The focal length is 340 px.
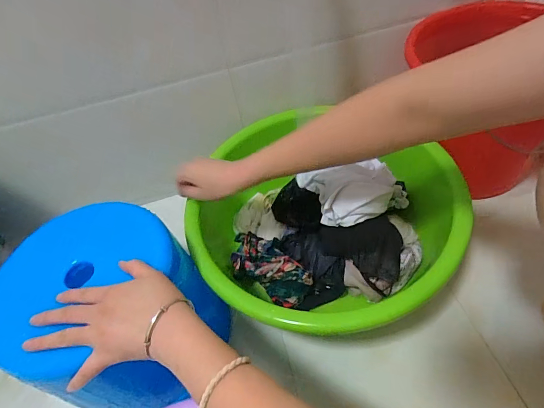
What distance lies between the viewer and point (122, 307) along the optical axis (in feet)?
1.170

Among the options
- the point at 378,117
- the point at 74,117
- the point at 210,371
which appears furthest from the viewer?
the point at 74,117

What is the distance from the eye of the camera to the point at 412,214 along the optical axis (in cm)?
61.8

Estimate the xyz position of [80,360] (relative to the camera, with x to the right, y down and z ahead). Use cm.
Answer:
(-19.7, 16.1, 35.5)

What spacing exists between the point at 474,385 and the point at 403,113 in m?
0.415

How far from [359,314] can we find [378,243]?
16.6 cm

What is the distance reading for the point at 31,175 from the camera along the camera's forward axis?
659 mm

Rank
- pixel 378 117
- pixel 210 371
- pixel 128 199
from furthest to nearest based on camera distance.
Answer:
1. pixel 128 199
2. pixel 378 117
3. pixel 210 371

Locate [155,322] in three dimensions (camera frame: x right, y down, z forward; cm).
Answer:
(-11.5, 11.7, 33.9)

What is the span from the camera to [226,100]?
0.645 m

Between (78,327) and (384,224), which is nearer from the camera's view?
(78,327)

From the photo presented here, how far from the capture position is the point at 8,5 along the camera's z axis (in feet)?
1.581

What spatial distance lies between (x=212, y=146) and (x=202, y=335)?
452 millimetres

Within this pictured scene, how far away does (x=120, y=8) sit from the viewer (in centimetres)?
49.9

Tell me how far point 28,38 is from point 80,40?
72mm

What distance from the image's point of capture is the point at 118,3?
0.494 metres

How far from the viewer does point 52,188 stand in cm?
68.8

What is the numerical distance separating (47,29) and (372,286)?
24.94 inches

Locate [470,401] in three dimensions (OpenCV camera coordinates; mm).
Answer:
(280, 277, 477)

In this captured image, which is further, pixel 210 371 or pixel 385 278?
pixel 385 278

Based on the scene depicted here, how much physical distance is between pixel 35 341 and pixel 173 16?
480 millimetres

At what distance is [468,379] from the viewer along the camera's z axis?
1.619 ft

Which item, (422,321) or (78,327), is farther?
(422,321)
